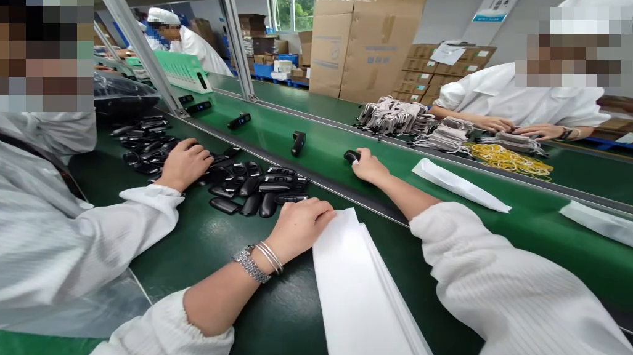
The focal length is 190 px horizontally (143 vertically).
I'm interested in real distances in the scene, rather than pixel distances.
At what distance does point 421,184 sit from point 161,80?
928 millimetres

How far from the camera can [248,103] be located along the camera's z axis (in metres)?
0.988

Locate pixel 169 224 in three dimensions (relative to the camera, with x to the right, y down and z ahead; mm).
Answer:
(-252, 106, 335)

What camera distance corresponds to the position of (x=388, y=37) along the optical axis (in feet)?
3.001

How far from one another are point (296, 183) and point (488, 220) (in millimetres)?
427

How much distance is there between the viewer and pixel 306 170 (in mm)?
495

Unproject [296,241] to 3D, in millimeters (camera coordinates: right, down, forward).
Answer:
(-27, 113, 264)

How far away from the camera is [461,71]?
2245mm

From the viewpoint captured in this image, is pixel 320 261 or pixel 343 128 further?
pixel 343 128

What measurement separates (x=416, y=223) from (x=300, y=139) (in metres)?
0.445

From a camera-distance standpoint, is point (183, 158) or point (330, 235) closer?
point (330, 235)

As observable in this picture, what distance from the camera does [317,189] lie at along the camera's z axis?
1.430 feet

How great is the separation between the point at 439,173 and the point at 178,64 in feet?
4.501

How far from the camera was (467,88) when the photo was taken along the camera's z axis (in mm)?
805

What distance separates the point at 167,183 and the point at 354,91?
43.03 inches

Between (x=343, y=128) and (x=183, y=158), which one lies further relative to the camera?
(x=343, y=128)

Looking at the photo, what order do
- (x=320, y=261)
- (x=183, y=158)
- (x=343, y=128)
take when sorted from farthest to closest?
(x=343, y=128)
(x=183, y=158)
(x=320, y=261)

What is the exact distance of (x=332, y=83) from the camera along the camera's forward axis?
1082mm

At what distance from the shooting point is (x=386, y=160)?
593 mm

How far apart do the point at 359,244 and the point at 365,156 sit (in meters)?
0.255

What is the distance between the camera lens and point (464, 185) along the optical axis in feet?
1.473

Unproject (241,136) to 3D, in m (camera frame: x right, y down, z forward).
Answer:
(-0.251, -0.182, 0.640)

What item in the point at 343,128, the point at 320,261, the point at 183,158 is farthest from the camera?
the point at 343,128
